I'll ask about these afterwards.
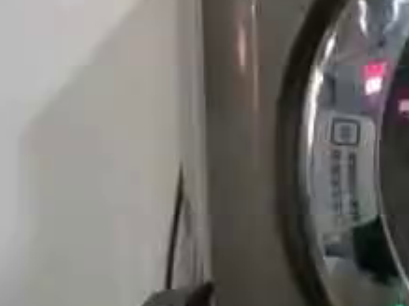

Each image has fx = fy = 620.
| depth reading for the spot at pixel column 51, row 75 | 1149 mm |
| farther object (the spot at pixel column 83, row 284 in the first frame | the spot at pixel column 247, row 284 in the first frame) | the spot at pixel column 83, row 284 in the first frame |
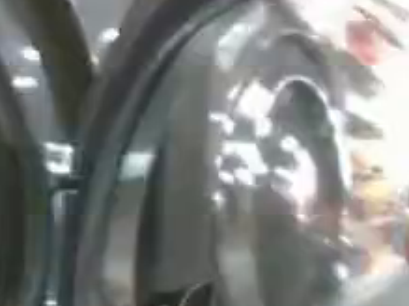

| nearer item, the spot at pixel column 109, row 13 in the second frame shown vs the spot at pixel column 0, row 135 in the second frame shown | the spot at pixel column 0, row 135 in the second frame shown |
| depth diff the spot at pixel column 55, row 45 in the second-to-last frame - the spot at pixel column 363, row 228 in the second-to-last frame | 627 mm |
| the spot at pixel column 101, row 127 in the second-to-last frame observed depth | 1154 mm |
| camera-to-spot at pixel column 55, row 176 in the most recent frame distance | 527 mm |
